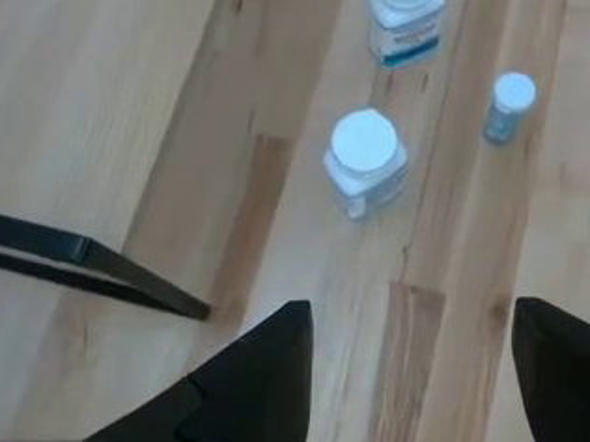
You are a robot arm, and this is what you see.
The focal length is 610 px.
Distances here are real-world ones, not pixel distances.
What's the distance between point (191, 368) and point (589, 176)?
31.3 cm

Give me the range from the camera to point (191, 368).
41.9 cm

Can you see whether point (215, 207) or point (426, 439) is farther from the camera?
point (215, 207)

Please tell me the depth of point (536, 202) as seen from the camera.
42.0 cm

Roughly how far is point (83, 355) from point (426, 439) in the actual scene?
24.0 cm

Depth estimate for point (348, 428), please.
39.4 cm

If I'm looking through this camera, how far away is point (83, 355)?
43.1 cm

